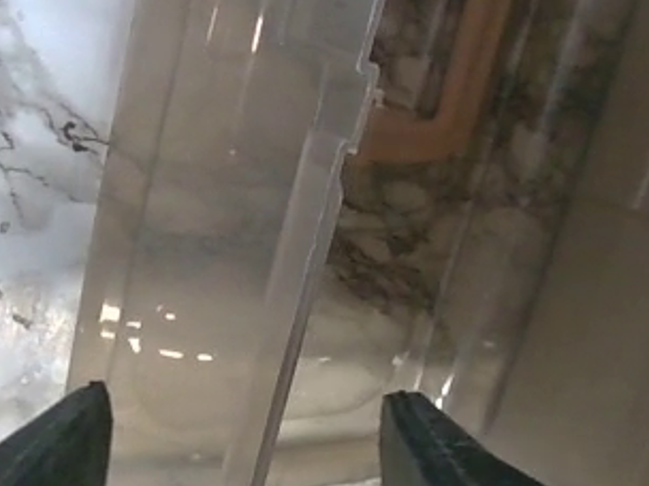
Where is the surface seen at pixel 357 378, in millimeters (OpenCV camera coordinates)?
(13, 54, 333)

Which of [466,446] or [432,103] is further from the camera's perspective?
[432,103]

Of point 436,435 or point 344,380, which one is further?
point 344,380

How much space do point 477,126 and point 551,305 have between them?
0.09 metres

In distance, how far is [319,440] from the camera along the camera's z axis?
1.082 feet

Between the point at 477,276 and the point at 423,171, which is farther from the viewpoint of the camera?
the point at 477,276

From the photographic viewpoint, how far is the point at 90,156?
0.23m

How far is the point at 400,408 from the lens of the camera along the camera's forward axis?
0.13 meters

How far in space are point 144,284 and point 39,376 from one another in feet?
0.14

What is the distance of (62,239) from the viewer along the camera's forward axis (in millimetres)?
230

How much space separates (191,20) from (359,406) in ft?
0.57

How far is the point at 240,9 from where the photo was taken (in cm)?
24.6

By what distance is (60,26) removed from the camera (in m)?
0.21

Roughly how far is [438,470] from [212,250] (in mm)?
171

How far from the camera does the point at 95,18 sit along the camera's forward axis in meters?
0.22

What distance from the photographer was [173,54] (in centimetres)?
23.6

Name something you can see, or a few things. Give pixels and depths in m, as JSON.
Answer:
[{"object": "translucent lid", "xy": [240, 171], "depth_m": 0.263}, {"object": "pink handle", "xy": [462, 1], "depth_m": 0.305}]

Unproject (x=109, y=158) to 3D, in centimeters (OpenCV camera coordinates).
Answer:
(-6.0, -2.3, 23.2)
